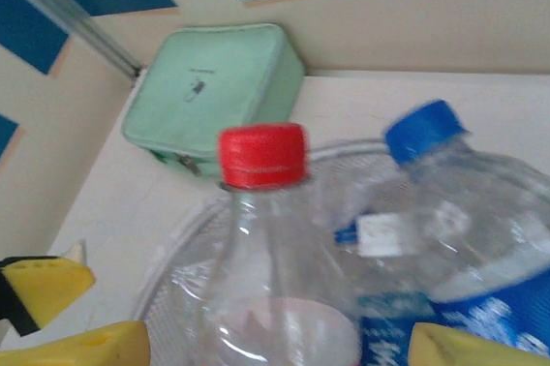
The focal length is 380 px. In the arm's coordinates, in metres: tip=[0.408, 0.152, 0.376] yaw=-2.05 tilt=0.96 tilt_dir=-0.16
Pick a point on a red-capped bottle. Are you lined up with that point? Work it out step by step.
Red-capped bottle: at (276, 302)
Spot straight below the gripper: (331, 350)
Gap right in the picture ≈ -0.015 m
Gap up in the picture ≈ 0.015 m
Picture right, in the arm's axes = (cos(yaw), sin(yaw)) = (cos(-2.05), sin(-2.05)) = (-0.461, -0.887)
Picture up, in the arm's axes = (-sin(yaw), cos(yaw)) = (0.887, -0.461)
Move = gap right * picture right + gap up * picture up = -0.015 * (-0.461, -0.887) + 0.015 * (0.887, -0.461) = (0.020, 0.006) m
Goal = tip + move = (0.408, 0.152) + (0.020, 0.006) = (0.428, 0.158) m
Length of the move = sqrt(0.020^2 + 0.006^2) = 0.021 m
Lined up (within 0.02 m)? 0.021 >= 0.02, so no
